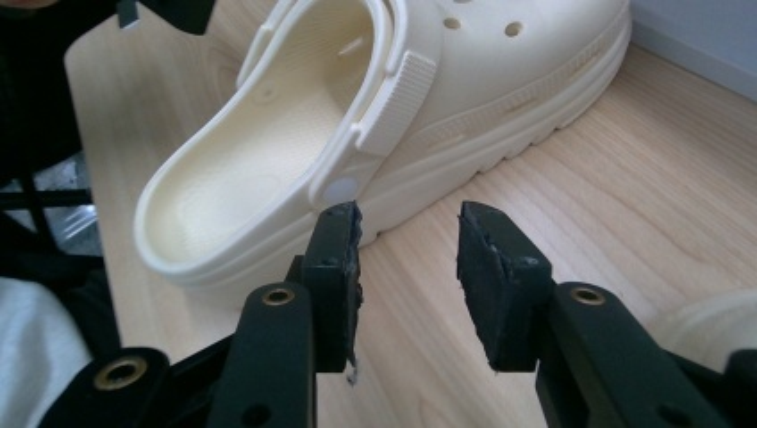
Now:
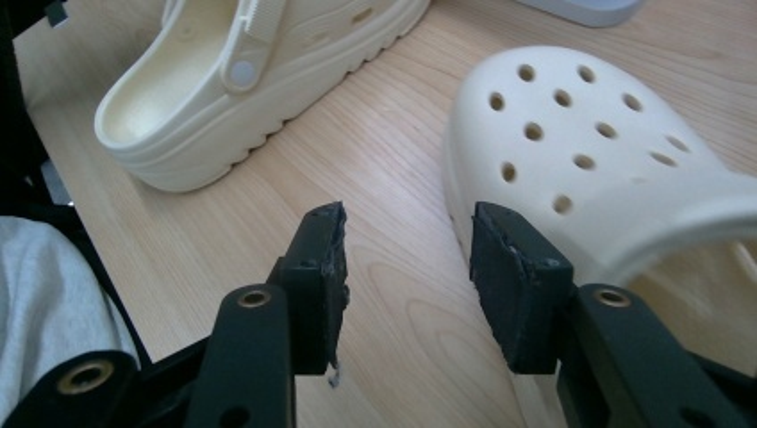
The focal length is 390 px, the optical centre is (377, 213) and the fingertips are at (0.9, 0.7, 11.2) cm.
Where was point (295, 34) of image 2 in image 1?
[422, 136]
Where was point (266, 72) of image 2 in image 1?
[371, 182]
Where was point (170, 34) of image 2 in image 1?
[245, 99]
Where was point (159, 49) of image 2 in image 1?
[228, 117]
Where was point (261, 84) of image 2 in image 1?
[360, 198]
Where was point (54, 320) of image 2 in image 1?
out of view
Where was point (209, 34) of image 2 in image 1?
[297, 99]
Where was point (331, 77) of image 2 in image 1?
[453, 181]
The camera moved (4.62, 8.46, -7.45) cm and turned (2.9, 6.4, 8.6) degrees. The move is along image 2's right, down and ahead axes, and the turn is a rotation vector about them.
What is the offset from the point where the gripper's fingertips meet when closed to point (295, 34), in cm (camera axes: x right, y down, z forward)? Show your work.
Match in image 1: (422, 136)
Lens distortion: small
Without the rotation = (422, 136) rotated by (-2.9, -6.4, -8.6) degrees = (368, 154)
Shift in y = 154 - 34 = 120 px
Pixels from centre = 154 - 213 = -59 px
Depth = (focal length * move down - pixels from centre * move ahead) / shift = (390 * 8.46 - (-59) * (-7.45)) / 120 = (3299.4 - 439.55) / 120 = 2859.85 / 120 = 23.8 cm
Right of the camera = (x - centre x) * depth / focal length = (295 - 377) * 23.8 / 390 = -5.0 cm
Down from the camera = (y - centre y) * depth / focal length = (34 - 213) * 23.8 / 390 = -10.9 cm
From the fingertips = (right, down, depth) - fingertips = (-5.0, -10.9, 23.8) - (0.9, 0.7, 11.2) = (-5.9, -11.6, 12.6) cm
Between the fingers? no
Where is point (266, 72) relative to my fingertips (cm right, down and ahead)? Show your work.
Match in image 1: (371, 182)
Lens distortion: small
Without the rotation = (371, 182) rotated by (-2.9, -6.4, -8.6) degrees = (324, 206)
Shift in y = 206 - 72 = 134 px
Pixels from centre = 206 - 213 = -7 px
Depth = (focal length * move down - pixels from centre * move ahead) / shift = (390 * 8.46 - (-7) * (-7.45)) / 134 = (3299.4 - 52.15) / 134 = 3247.25 / 134 = 24.2 cm
Right of the camera = (x - centre x) * depth / focal length = (266 - 377) * 24.2 / 390 = -6.9 cm
Down from the camera = (y - centre y) * depth / focal length = (72 - 213) * 24.2 / 390 = -8.7 cm
From the fingertips = (right, down, depth) - fingertips = (-6.9, -8.7, 24.2) - (0.9, 0.7, 11.2) = (-7.8, -9.4, 13.0) cm
Between the fingers? no
